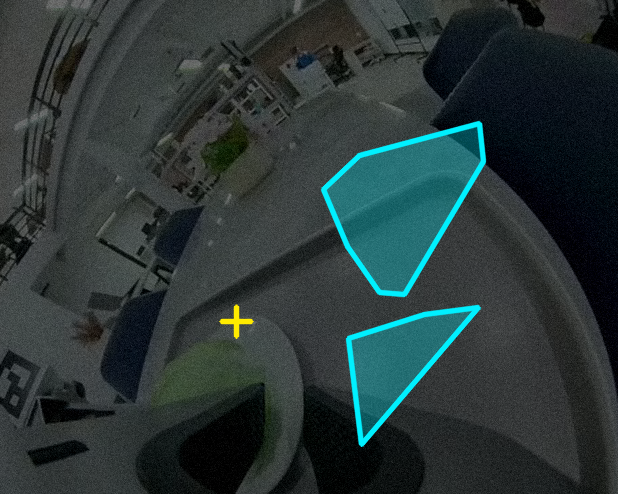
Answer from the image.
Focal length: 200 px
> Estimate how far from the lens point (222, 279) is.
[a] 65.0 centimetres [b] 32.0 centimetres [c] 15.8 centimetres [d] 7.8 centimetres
b
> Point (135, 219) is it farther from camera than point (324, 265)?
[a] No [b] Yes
b
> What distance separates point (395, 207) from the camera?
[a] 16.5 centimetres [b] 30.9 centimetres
a
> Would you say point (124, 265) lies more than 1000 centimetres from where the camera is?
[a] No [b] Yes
a
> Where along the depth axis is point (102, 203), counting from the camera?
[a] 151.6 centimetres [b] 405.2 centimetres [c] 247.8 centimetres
b
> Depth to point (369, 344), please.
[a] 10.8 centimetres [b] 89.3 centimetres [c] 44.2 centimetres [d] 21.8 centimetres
a
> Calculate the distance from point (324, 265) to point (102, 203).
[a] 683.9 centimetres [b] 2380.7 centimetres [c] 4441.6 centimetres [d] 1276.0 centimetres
a
